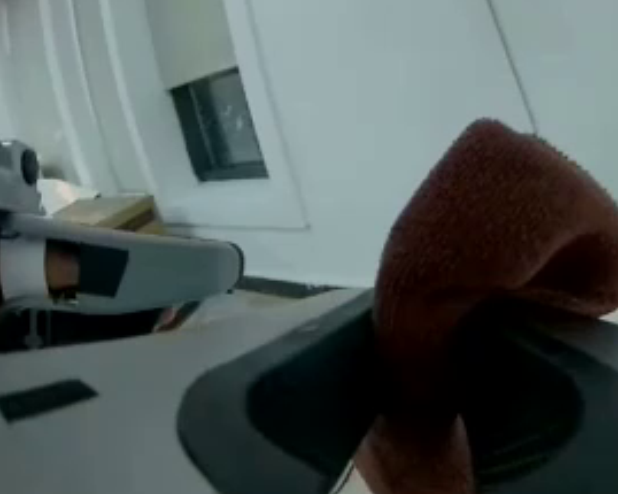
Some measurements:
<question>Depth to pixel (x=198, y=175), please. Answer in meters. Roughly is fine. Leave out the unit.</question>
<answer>1.97</answer>
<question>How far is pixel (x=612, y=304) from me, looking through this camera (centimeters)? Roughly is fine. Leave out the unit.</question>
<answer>7</answer>
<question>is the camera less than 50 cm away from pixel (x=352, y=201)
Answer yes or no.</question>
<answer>no</answer>
